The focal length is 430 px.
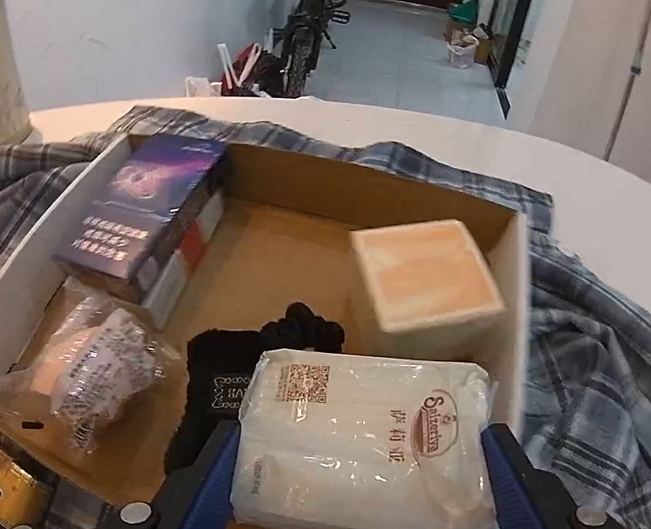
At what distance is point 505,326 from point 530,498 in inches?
4.11

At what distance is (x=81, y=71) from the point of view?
0.908 m

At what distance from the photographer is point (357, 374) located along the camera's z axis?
4.84 inches

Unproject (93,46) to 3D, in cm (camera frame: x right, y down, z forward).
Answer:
(-62.7, -60.1, 92.2)

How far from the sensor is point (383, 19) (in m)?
2.910

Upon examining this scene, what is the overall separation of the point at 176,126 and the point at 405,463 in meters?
0.321

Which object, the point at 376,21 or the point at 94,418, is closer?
the point at 94,418

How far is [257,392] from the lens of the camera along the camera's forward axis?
12.1cm

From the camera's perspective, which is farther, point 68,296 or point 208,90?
point 208,90

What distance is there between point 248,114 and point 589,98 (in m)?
1.265

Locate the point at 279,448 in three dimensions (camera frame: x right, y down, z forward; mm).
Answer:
(-13, 48, 105)

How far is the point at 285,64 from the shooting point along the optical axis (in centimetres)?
166.2

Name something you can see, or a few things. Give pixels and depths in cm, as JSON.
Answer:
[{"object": "tissue pack", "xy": [361, 445], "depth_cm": 10.3}, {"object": "box", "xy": [514, 299], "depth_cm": 16.8}]

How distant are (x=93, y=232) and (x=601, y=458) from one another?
0.248 metres

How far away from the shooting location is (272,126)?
12.58 inches

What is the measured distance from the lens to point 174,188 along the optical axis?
19.9 cm

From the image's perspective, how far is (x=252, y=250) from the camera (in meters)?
0.229

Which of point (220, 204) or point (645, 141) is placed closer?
point (220, 204)
